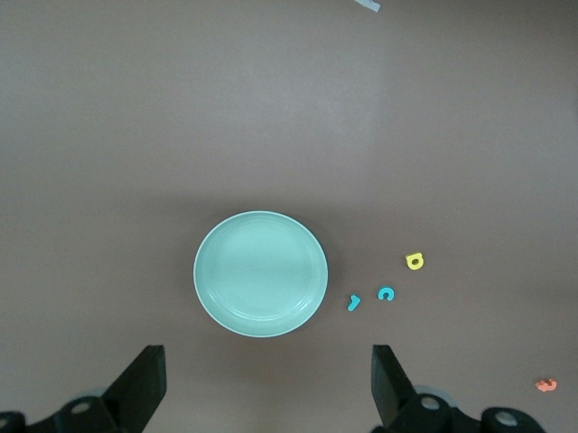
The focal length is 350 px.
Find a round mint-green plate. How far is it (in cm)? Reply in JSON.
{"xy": [259, 271], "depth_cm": 53.9}
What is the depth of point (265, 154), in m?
0.505
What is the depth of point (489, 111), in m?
0.499
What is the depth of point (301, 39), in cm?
47.3
